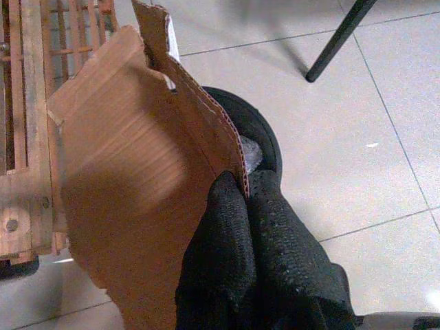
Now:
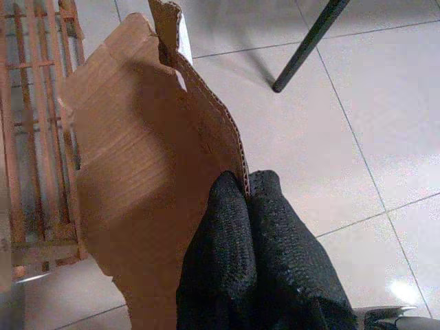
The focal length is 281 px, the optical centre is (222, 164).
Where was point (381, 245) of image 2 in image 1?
[423, 245]
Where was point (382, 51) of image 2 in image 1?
[428, 38]
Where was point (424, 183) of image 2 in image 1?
out of view
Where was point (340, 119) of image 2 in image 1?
[378, 110]
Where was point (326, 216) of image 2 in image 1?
[362, 211]
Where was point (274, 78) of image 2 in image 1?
[307, 67]
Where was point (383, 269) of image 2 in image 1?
[425, 270]
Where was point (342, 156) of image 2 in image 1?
[380, 149]
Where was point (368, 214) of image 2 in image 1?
[408, 211]
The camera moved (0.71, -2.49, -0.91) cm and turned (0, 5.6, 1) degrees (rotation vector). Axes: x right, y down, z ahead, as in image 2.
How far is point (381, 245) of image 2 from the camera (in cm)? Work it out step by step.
Same point in image 1: (423, 245)
Lens distortion: small
Without the rotation = (423, 245) rotated by (0, -5.6, -1) degrees = (385, 237)
Disparity in y = 237 − 245 = -8 px, too small to triangulate
Estimated depth ≈ 74.8 cm
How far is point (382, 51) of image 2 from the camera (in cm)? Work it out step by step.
Same point in image 1: (428, 38)
Lens distortion: small
Without the rotation = (428, 38) rotated by (0, -5.6, -1) degrees = (386, 43)
Disparity in y = 43 − 51 = -8 px, too small to triangulate
Estimated depth ≈ 90.9 cm
